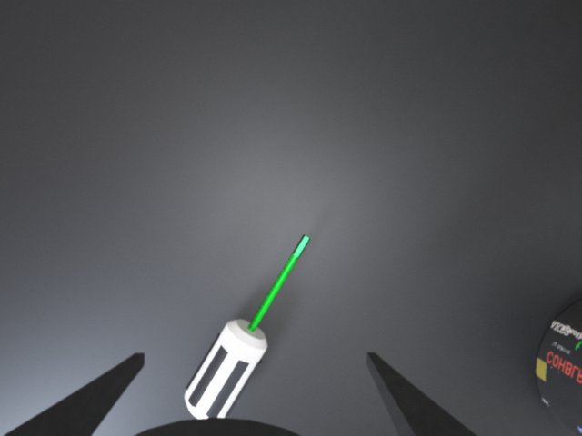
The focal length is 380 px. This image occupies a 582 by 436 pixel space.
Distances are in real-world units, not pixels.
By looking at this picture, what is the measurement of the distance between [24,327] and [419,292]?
191 millimetres

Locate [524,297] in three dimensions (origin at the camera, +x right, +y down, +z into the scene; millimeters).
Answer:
(113, 39, 182)

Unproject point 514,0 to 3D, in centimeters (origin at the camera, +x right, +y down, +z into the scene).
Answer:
(10.3, -10.1, 17.4)

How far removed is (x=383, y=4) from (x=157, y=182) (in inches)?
5.24

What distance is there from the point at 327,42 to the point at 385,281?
0.379 feet

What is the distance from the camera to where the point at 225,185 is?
178mm

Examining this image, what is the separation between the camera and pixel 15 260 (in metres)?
0.18

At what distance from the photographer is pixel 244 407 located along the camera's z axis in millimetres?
184

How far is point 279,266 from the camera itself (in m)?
0.18

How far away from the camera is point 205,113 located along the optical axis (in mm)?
176

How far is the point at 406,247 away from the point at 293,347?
73 mm

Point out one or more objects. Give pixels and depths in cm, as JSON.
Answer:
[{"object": "screwdriver", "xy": [234, 357], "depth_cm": 16.0}]

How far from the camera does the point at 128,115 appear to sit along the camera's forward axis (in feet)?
0.57

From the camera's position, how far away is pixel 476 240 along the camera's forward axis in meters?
0.18

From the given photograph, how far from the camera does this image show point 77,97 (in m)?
0.17
